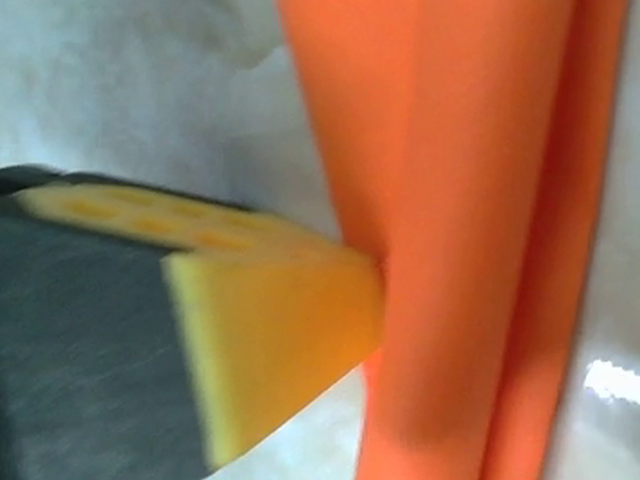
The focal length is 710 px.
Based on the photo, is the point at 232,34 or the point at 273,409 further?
the point at 232,34

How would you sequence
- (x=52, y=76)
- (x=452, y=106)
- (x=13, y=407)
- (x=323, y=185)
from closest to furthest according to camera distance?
(x=452, y=106) → (x=13, y=407) → (x=323, y=185) → (x=52, y=76)

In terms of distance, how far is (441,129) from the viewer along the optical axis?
85mm

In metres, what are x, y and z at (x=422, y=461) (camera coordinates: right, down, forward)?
(0.014, 0.031, 0.098)

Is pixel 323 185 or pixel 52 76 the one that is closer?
pixel 323 185

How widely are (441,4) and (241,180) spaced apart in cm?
8.4

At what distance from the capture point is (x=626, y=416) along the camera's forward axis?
9.5 centimetres

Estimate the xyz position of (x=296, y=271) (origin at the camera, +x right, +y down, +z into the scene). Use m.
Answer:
(-0.003, 0.005, 0.105)

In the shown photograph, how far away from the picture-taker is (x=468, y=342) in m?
0.091

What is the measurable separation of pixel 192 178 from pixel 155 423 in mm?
89

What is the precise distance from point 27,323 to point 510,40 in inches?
2.97

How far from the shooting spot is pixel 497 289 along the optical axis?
89 millimetres

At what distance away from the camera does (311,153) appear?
13.8 centimetres

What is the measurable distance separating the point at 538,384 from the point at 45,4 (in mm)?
194

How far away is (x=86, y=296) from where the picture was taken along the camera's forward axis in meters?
0.100

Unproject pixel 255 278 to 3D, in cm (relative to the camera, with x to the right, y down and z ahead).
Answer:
(-0.9, 0.5, 9.9)

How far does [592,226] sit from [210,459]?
0.202 ft

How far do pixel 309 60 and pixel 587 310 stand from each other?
0.067 m

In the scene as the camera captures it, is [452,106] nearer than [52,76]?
Yes

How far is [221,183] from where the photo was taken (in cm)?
16.7

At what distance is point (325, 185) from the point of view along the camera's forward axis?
136 millimetres

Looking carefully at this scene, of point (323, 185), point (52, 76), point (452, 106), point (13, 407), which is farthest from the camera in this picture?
point (52, 76)

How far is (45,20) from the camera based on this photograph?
0.228 meters
